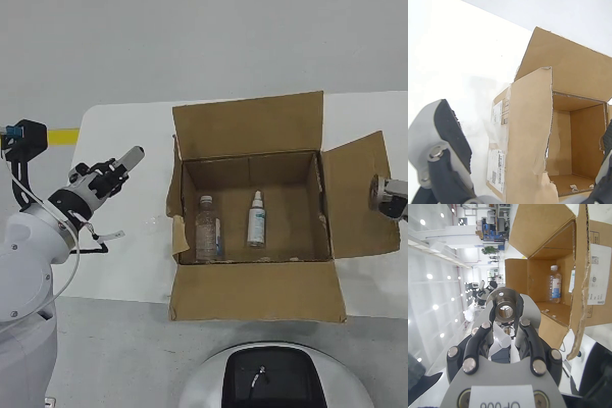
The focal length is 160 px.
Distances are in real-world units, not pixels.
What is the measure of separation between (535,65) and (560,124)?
30.6 centimetres

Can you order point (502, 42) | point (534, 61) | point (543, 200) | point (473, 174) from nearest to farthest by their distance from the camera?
point (543, 200) → point (534, 61) → point (473, 174) → point (502, 42)

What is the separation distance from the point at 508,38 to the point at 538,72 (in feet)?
1.122

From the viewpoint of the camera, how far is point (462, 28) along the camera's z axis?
1.635 ft

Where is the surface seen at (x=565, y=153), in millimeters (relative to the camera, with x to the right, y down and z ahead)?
(192, 182, 534)

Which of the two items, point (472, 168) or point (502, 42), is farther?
point (502, 42)

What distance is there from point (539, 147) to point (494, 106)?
258 mm

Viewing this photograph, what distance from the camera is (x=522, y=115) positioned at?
0.283 meters

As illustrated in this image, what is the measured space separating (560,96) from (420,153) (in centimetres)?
36.5

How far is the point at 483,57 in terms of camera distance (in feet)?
1.655

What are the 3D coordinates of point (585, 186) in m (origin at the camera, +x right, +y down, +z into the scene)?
(0.192, 0.216, 0.377)

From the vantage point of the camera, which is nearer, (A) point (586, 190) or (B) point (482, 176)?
(A) point (586, 190)

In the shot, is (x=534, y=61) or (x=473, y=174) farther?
(x=473, y=174)

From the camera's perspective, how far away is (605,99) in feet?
1.415

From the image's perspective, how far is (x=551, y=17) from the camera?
1.500 meters

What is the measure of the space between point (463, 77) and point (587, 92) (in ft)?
1.133

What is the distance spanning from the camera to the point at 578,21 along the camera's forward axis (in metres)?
1.644

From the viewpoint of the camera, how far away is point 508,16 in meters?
1.311

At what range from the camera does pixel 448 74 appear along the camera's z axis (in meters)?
0.457

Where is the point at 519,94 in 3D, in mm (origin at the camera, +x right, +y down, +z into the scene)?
(18, -14, 305)

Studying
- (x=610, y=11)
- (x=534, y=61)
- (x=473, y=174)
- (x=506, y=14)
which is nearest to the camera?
(x=534, y=61)

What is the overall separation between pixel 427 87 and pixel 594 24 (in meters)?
1.983

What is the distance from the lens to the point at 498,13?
1.282 meters
